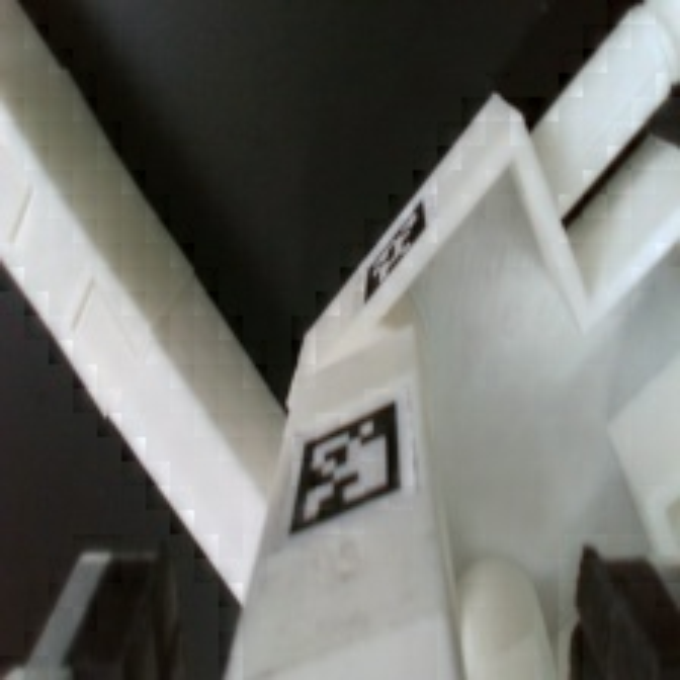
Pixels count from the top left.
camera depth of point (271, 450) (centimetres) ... 14.1
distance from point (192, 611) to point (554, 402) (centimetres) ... 13.4
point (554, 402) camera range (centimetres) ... 14.9
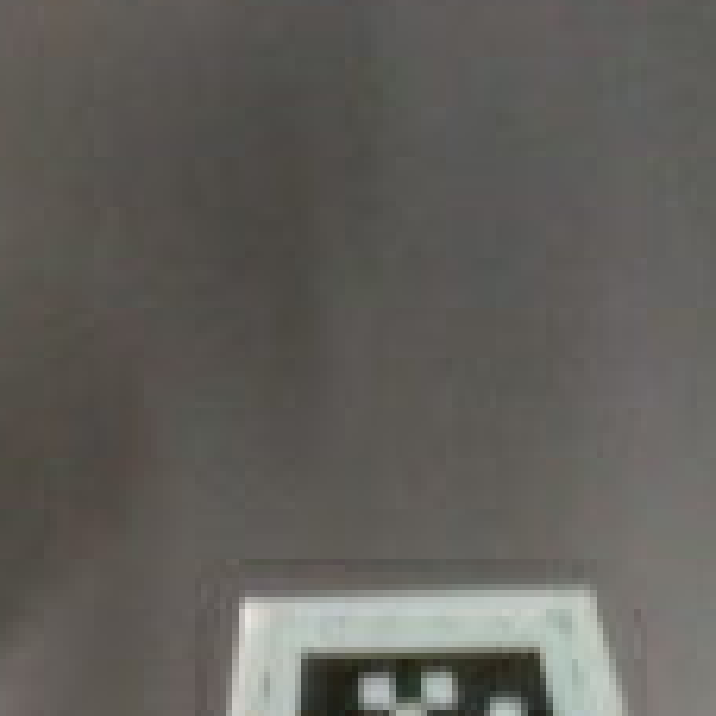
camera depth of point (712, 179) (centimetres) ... 11.8
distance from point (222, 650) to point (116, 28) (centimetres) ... 4.8
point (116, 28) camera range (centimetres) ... 11.8
